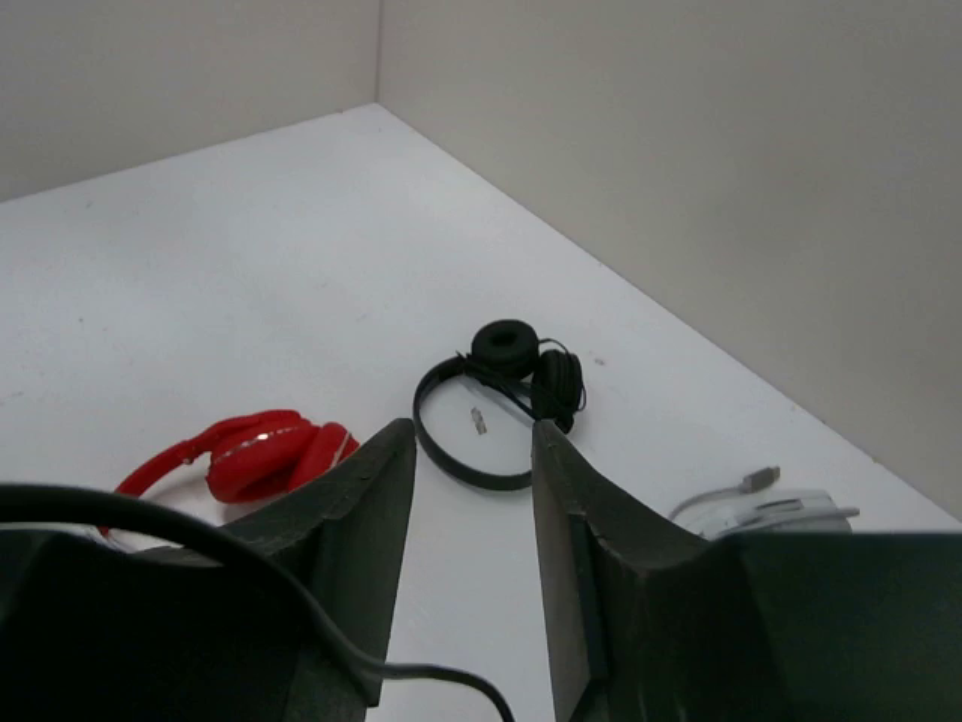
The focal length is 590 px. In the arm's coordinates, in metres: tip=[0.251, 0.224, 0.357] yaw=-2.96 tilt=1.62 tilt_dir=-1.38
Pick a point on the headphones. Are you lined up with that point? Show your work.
Headphones: at (268, 452)
Going straight down, the gripper lands: below the picture
Error right in the picture ≈ -0.118 m
Error up in the picture ≈ 0.152 m
Picture right, in the arm's axes = (cos(yaw), sin(yaw)) = (cos(-2.96), sin(-2.96)) = (-0.984, -0.181)
Picture up, in the arm's axes = (-sin(yaw), cos(yaw)) = (0.181, -0.984)
Move = error right × picture right + error up × picture up = -0.118 × (-0.984, -0.181) + 0.152 × (0.181, -0.984) = (0.144, -0.128) m
Target = tip + move = (0.251, 0.224) + (0.144, -0.128) = (0.395, 0.096) m
Distance to move = √(0.144² + (-0.128)²) = 0.193 m
Lined up (within 0.02 m)? 0.193 ≥ 0.02, so no
